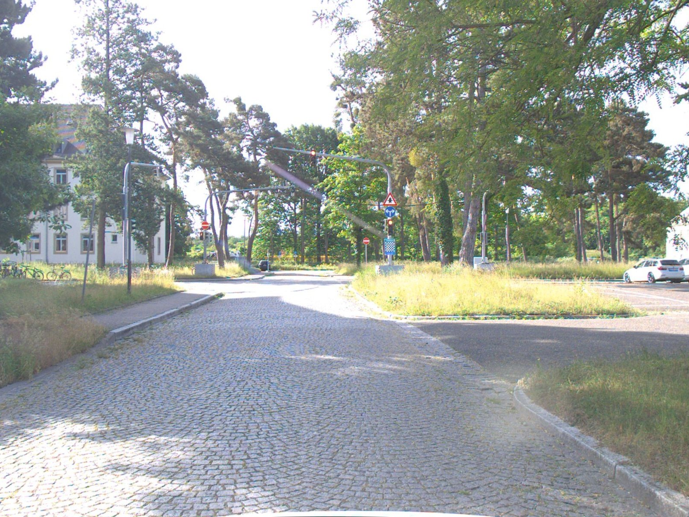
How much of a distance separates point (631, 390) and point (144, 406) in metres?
4.88

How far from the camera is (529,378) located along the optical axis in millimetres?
8326

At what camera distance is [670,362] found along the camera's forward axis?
27.3ft

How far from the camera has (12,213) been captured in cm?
1342

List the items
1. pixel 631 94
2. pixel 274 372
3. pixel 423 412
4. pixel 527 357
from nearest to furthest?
pixel 423 412, pixel 631 94, pixel 274 372, pixel 527 357

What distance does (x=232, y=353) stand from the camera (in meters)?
11.1

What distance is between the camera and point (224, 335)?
13.9m

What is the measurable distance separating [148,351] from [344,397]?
200 inches

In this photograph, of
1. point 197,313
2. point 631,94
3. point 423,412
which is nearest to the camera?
point 423,412

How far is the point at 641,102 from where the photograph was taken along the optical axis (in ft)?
27.8

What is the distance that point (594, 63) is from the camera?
6.29 metres

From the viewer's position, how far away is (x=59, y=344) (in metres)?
11.4

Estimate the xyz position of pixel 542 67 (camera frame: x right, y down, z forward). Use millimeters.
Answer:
(1978, -1810, 6971)

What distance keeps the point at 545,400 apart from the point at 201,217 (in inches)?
2071

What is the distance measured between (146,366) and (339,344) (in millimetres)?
3634

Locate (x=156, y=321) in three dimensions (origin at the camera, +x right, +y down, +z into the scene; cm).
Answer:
(-468, 149, 1724)

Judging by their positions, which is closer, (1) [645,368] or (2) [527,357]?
(1) [645,368]

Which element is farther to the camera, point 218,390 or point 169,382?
point 169,382

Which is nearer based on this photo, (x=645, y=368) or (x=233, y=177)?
(x=645, y=368)

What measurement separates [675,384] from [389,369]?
390cm

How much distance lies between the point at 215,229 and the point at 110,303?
4202 centimetres

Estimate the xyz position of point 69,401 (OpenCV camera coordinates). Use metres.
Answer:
(-3.13, 1.55, 7.86)

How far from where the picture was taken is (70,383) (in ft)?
29.4
